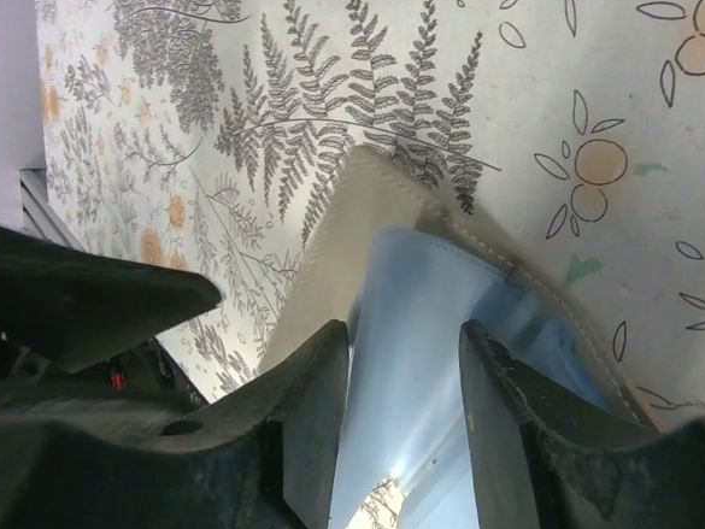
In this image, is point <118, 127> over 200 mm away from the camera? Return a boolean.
True

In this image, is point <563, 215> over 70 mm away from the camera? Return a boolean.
True

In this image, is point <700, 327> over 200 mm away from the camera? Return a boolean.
False

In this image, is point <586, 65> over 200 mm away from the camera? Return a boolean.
False

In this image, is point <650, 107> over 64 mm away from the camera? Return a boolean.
True

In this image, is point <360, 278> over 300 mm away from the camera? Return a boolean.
False

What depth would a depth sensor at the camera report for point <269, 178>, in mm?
Around 228 mm.

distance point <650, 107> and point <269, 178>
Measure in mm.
Around 156 mm.

